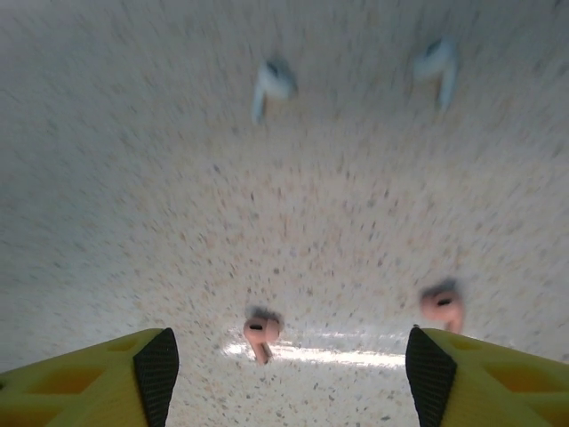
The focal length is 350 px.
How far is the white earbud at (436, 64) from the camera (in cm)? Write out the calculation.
Actual size ~ 2.4 cm
Endpoints: (424, 51), (455, 85)
Size in pixels = sqrt((455 - 424)**2 + (85 - 51)**2) = 46 px
Distance = focal length * actual size / size in pixels = 350 * 2.4 / 46 = 18.3 cm
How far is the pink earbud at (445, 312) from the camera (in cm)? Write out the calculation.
Actual size ~ 2.1 cm
Endpoints: (421, 312), (463, 312)
Size in pixels = 463 - 421 = 42 px
Distance = focal length * actual size / size in pixels = 350 * 2.1 / 42 = 17.5 cm
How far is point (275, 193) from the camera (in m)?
0.212
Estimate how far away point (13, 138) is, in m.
0.263
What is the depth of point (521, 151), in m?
0.174
